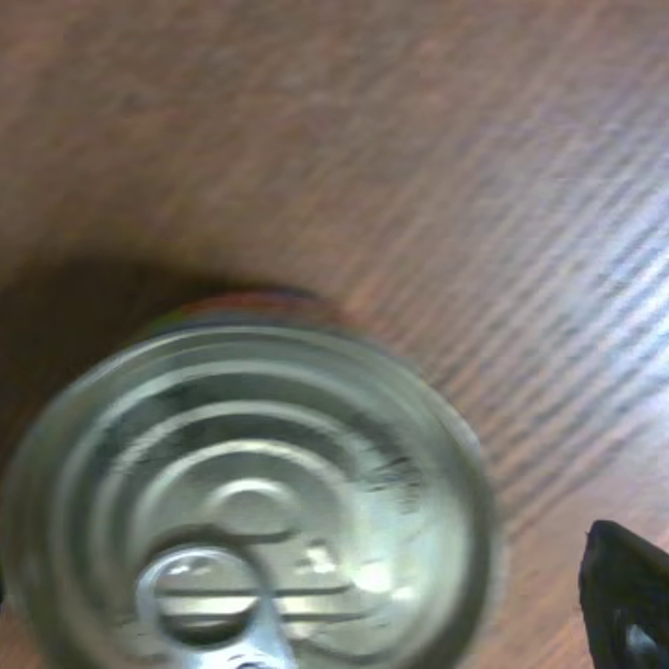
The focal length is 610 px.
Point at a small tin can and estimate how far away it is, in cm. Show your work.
Position in the image: (253, 437)
Edge pixels: (6, 479), (485, 479)
Span in pixels = 485 - 6 = 479 px
True span ≈ 7.2 cm
Depth = focal length * true span / span in pixels = 610 * 7.2 / 479 = 9.2 cm
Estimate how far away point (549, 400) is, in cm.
12.0
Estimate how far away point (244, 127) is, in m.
0.11
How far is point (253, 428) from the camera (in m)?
0.09
